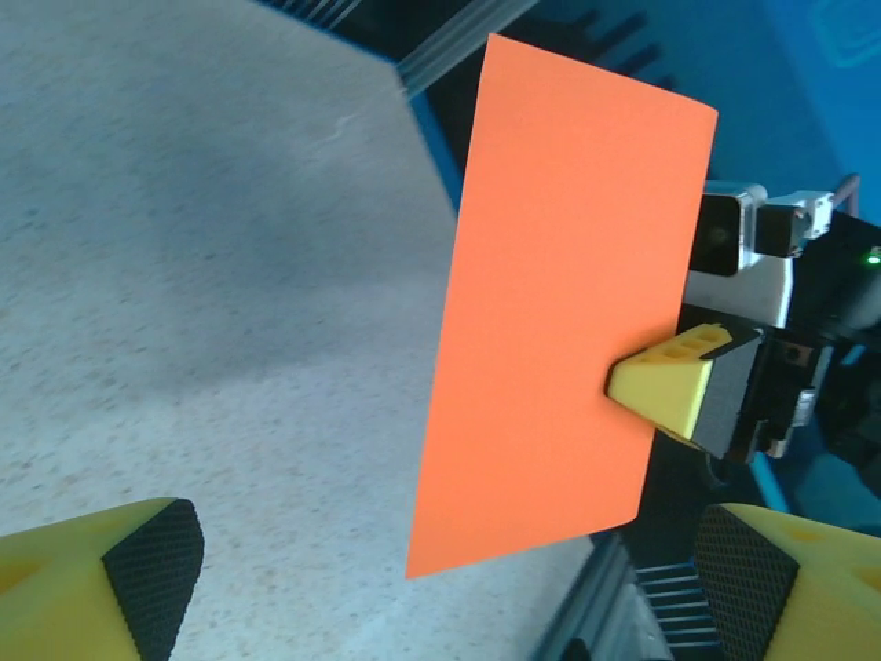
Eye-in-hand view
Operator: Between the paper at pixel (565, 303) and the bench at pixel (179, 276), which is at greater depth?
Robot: The bench
